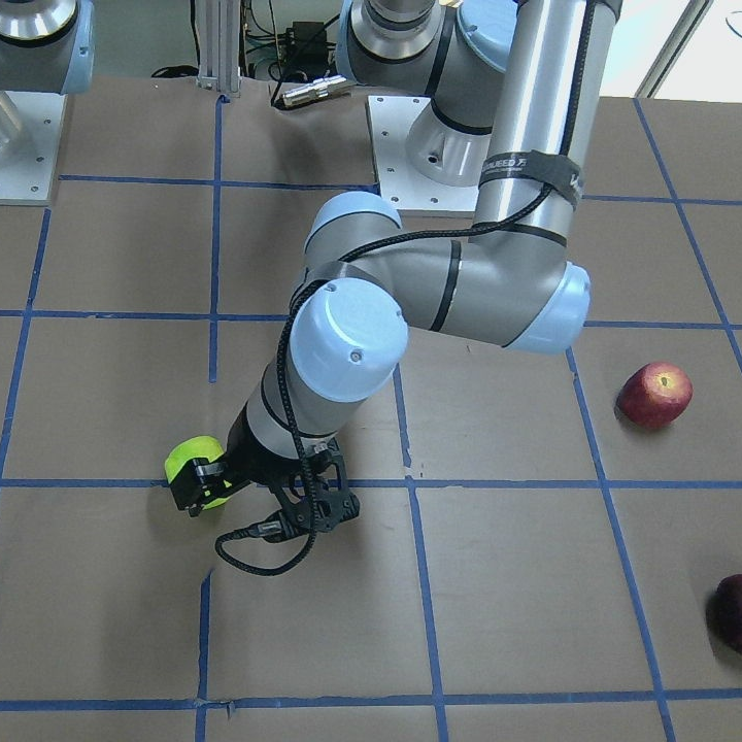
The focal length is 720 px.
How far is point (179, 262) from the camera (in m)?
1.01
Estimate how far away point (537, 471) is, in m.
0.88
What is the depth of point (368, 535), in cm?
83.2
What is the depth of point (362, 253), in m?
0.54
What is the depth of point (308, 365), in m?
0.49
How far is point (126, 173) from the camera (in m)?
1.09
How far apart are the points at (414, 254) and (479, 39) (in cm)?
52.6
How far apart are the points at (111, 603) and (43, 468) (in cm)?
18.5
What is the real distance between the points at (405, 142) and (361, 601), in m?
0.71
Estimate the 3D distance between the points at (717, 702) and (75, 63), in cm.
105.3
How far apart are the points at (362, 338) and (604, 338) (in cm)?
64.9
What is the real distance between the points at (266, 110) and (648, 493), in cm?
79.5
